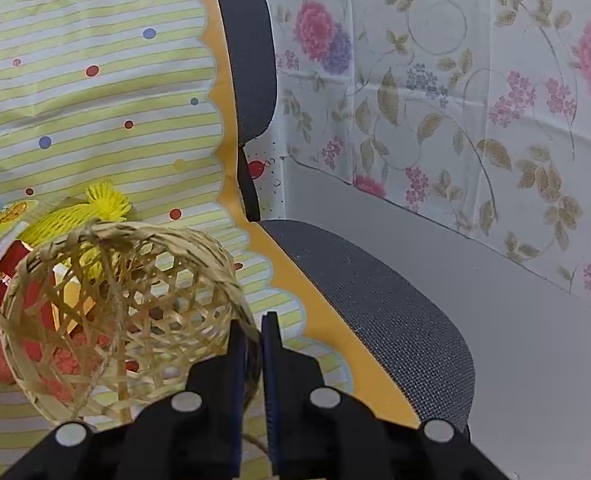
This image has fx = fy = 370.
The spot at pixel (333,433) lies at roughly 7.0 centimetres from the camera.
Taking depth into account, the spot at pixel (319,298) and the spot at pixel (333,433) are 22.0 centimetres apart.
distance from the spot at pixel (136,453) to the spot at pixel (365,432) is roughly 4.6 centimetres
